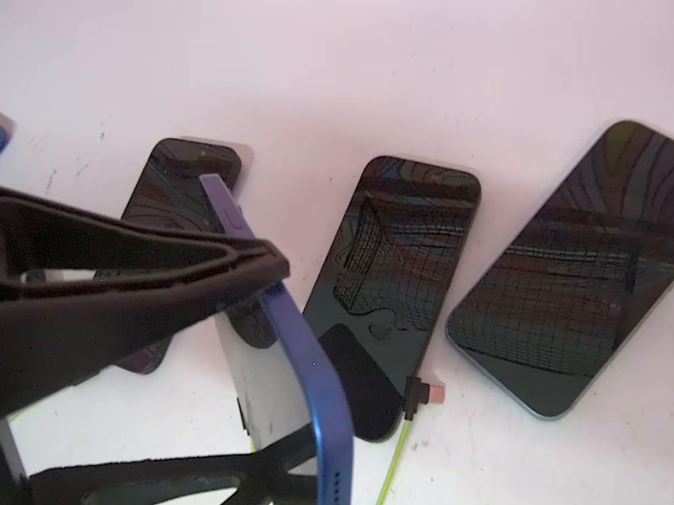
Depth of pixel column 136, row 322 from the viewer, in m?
Somewhere near 0.103 m.
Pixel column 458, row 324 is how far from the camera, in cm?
Around 25.2 cm.
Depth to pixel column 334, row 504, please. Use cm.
9.6 cm, roughly.
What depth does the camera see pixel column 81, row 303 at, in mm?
It's roughly 95 mm from the lens.
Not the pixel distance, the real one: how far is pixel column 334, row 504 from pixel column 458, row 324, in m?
approx 0.169 m
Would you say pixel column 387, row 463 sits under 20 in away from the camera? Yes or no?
yes
